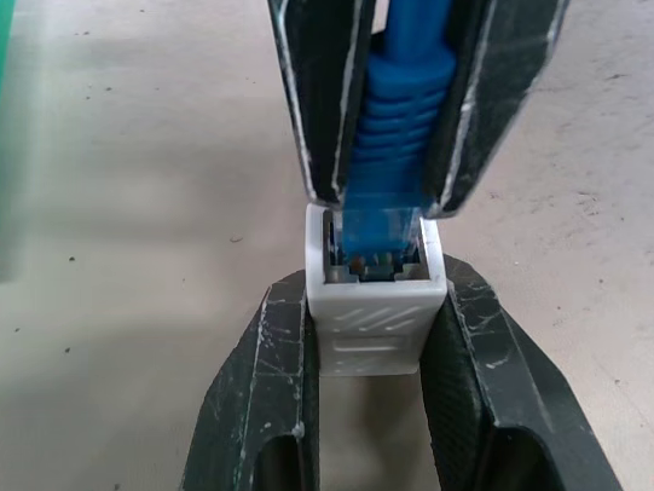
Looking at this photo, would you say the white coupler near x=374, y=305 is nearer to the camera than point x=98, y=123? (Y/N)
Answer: Y.
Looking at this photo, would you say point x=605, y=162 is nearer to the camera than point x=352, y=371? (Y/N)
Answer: N.
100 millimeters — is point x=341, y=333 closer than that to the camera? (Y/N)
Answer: Y.
